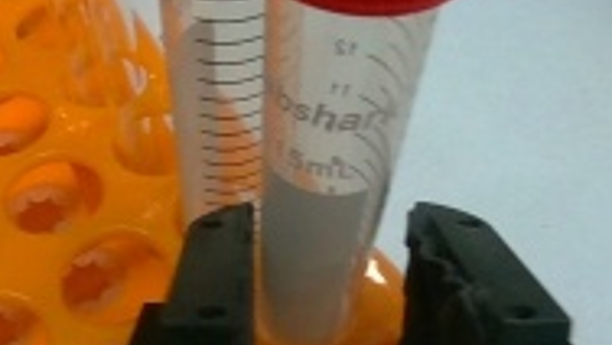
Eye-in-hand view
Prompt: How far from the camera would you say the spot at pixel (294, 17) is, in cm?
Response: I'd say 5.6 cm.

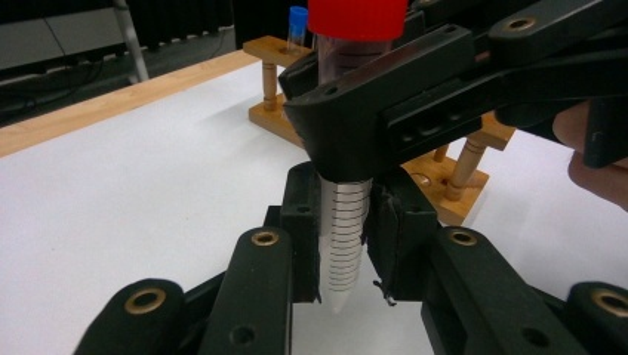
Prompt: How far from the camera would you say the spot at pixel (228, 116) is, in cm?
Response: I'd say 36.3 cm.

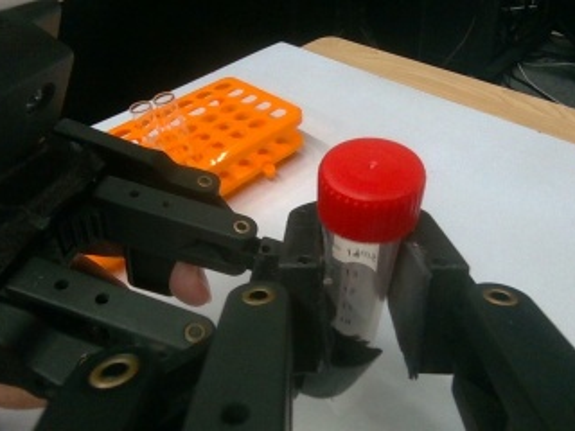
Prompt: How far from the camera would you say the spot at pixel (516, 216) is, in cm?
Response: I'd say 28.7 cm.

